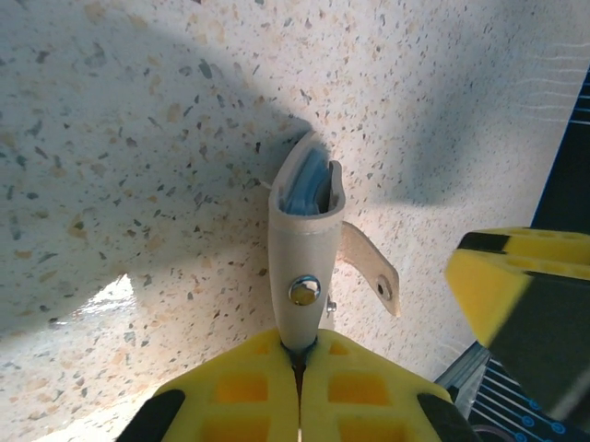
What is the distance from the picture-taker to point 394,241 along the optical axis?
0.697 ft

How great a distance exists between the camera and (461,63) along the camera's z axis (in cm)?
20.4

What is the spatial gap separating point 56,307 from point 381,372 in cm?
7.8

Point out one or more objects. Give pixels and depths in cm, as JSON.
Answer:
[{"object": "beige card holder", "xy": [304, 241], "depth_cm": 6.9}]

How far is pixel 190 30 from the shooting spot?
0.294 feet

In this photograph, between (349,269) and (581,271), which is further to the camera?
(349,269)

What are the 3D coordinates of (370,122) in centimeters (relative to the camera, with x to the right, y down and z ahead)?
(3.3, -4.3, 15.7)

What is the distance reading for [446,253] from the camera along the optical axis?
0.29 metres

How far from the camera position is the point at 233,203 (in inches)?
4.60

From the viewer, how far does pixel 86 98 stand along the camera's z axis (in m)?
0.08

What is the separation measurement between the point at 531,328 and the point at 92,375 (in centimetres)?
15.1

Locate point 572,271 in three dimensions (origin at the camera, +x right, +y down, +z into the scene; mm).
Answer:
(108, 20, 137)

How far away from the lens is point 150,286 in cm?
10.4

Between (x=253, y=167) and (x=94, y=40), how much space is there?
56 millimetres

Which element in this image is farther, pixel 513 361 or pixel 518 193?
pixel 518 193

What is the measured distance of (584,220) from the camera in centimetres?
55.6

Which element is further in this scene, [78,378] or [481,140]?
[481,140]

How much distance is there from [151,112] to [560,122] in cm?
54.7
